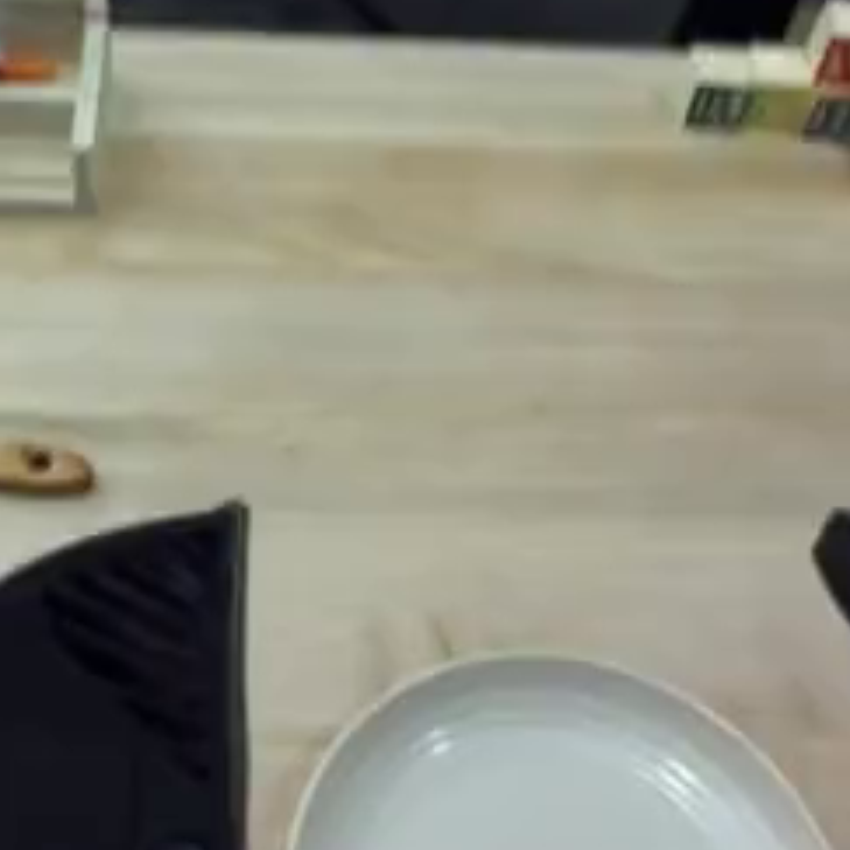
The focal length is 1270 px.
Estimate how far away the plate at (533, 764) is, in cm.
41.5
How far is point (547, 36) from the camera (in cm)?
222.1
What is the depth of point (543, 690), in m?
0.45
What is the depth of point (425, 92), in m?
0.68
